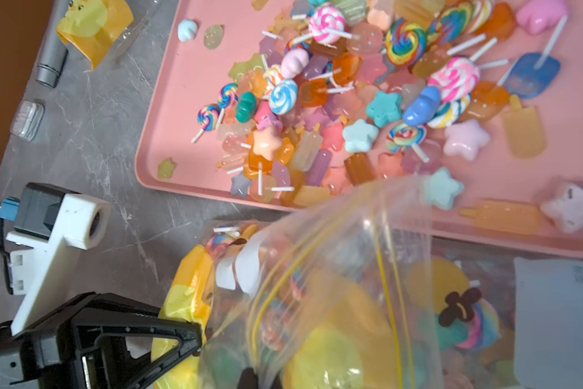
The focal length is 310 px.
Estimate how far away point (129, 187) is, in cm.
35.6
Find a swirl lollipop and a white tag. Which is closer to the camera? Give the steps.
Swirl lollipop: pixel (405, 35), depth ~ 20.5 cm
White tag: pixel (559, 305), depth ~ 14.7 cm
Comparison: 14.7 < 20.5
Closer: white tag
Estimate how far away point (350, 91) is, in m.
0.231
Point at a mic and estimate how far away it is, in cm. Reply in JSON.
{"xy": [56, 56], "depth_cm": 50.2}
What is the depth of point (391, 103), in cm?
20.7
